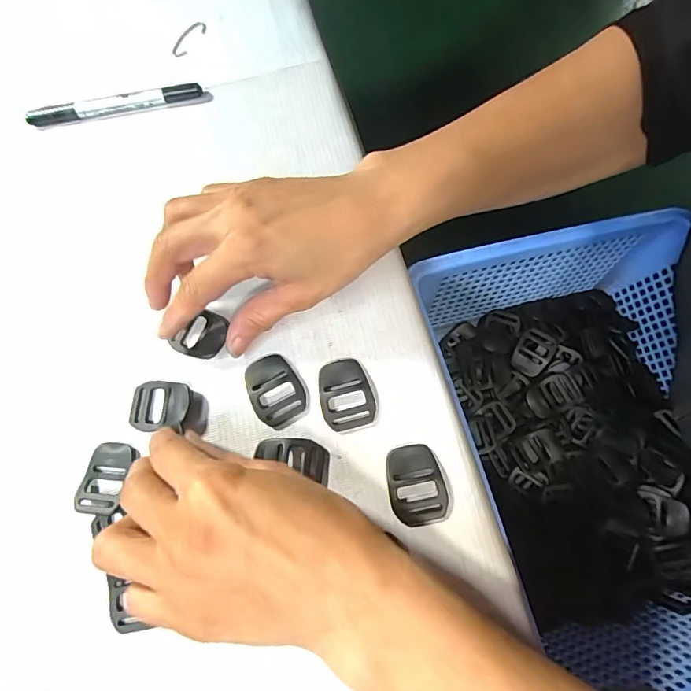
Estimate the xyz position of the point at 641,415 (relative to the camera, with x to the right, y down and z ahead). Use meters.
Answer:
(0.234, 0.055, 0.356)

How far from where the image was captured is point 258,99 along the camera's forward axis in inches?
12.73

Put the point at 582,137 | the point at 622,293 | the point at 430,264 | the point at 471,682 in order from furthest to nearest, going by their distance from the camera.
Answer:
the point at 622,293 > the point at 430,264 > the point at 582,137 > the point at 471,682

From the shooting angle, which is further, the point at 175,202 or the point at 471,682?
the point at 175,202

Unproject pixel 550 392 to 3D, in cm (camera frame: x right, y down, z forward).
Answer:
(16.8, 3.8, 36.8)

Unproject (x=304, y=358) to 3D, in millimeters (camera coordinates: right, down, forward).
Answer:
(-24, 8, 261)

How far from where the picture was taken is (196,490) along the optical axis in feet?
0.551

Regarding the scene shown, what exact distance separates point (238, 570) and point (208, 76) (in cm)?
60.1

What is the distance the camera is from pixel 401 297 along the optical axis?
0.874 feet

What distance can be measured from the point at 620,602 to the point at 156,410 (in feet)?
1.180

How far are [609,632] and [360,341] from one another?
0.928ft

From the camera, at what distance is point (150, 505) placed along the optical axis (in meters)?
0.182

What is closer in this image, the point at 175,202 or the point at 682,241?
the point at 175,202

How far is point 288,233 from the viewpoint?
20.9 centimetres

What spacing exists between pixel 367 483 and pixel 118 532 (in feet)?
0.389

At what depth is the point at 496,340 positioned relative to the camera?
38.6 centimetres

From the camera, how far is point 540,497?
34.7 centimetres

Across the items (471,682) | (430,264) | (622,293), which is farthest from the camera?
(622,293)

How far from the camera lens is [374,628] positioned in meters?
0.161

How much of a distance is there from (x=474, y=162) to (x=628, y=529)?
0.287 metres

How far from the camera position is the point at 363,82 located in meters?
1.614

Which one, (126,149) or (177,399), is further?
(126,149)

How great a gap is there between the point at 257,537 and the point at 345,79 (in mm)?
1727
